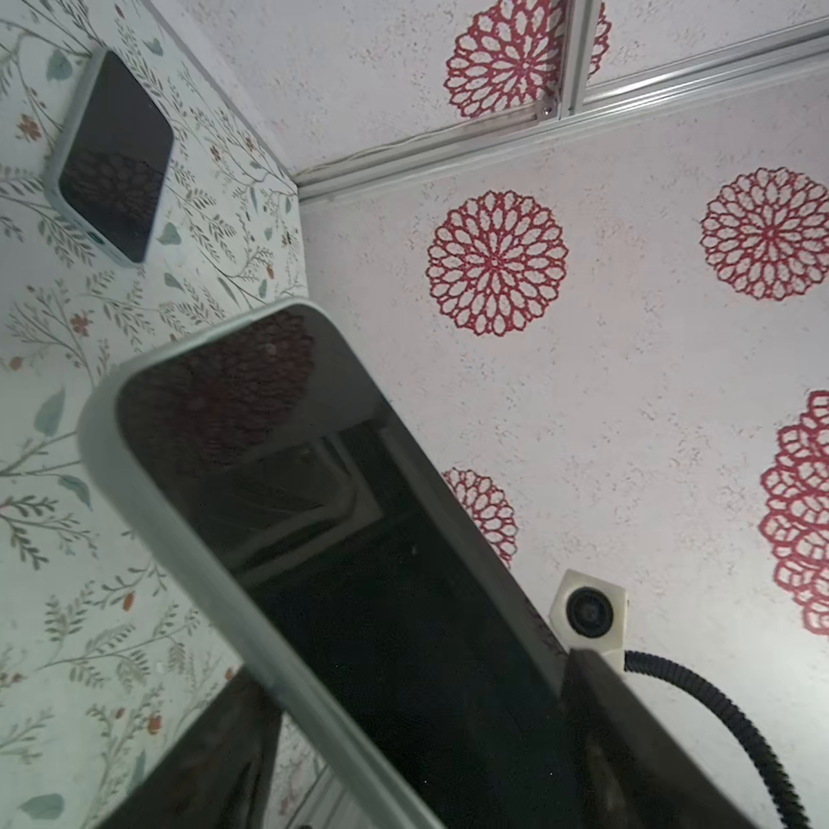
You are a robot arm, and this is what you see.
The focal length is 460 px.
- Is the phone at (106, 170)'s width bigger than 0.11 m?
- No
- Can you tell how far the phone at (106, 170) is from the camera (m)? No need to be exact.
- 0.33 m
